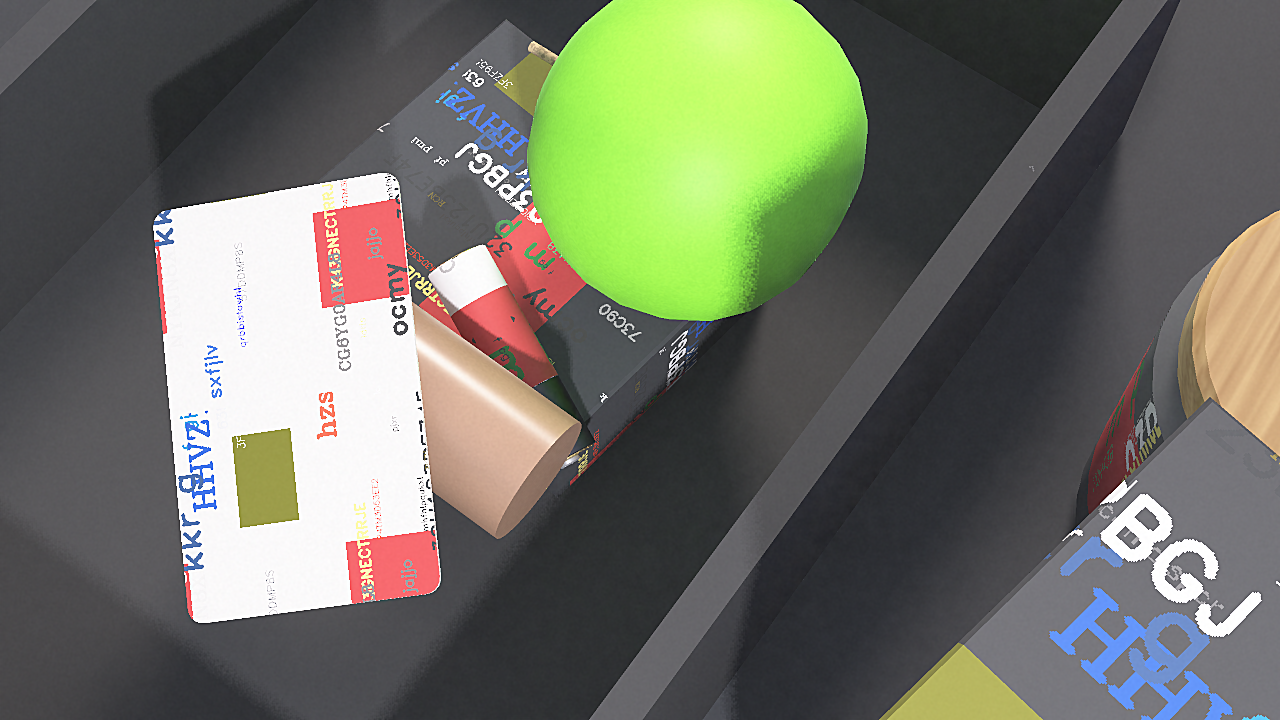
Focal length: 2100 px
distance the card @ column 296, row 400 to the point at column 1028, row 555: 18 centimeters
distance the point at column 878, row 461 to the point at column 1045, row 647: 21 centimeters
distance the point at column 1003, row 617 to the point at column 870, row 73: 29 centimeters
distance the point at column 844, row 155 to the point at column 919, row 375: 6 centimeters
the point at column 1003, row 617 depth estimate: 28 centimeters
